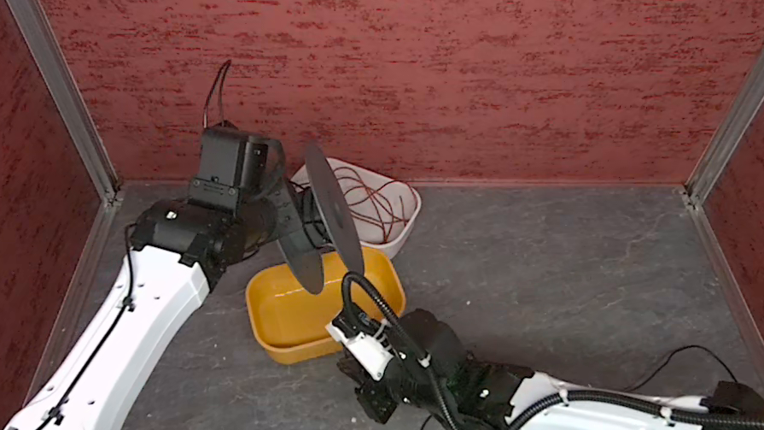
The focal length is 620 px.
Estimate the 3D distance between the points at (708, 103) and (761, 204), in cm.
20.3
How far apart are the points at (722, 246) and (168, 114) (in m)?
1.08
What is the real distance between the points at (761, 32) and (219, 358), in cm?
103.1
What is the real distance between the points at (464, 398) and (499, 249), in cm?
54.4
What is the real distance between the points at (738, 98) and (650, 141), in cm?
16.0
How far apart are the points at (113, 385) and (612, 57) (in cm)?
92.9
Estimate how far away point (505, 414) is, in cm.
60.5
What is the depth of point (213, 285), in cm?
56.0
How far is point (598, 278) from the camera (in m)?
1.09
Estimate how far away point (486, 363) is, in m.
0.69
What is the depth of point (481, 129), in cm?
115.7
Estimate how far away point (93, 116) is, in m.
1.16
